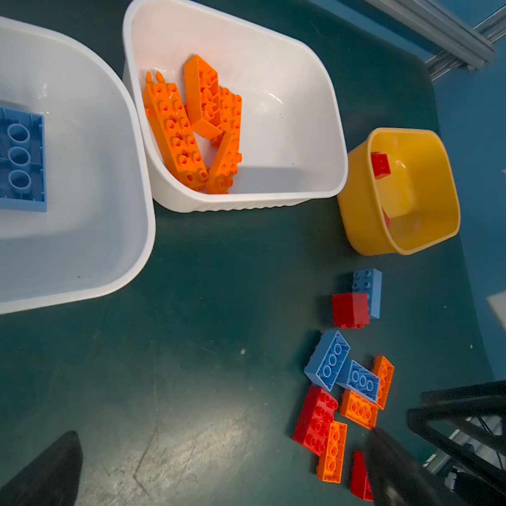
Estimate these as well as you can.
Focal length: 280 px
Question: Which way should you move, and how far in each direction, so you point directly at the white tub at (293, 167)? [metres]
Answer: right: 0.093 and up: 0.031

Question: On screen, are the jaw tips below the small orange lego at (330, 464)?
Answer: no

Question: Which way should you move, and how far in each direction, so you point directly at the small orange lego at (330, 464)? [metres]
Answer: right: 0.129 and down: 0.261

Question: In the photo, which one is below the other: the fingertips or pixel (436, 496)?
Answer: pixel (436, 496)

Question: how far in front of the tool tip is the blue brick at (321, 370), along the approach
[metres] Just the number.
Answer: 0.184

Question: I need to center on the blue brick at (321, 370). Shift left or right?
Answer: right

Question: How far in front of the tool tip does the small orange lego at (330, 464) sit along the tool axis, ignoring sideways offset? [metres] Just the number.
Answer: 0.141

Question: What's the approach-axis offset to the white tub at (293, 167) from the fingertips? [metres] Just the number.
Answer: 0.323

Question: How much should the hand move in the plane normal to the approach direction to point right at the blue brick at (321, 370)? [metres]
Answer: right: 0.116 and down: 0.161

